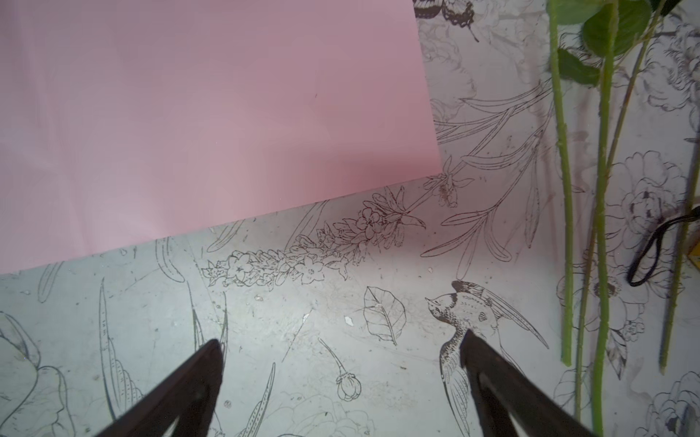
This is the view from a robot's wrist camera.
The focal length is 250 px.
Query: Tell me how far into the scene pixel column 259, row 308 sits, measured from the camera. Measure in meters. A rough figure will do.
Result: 0.18m
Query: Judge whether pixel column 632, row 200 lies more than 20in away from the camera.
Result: no
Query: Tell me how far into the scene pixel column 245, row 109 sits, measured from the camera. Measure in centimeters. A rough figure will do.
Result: 18cm
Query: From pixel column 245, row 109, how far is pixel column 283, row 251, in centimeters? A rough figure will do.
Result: 10cm
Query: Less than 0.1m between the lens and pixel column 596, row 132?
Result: no
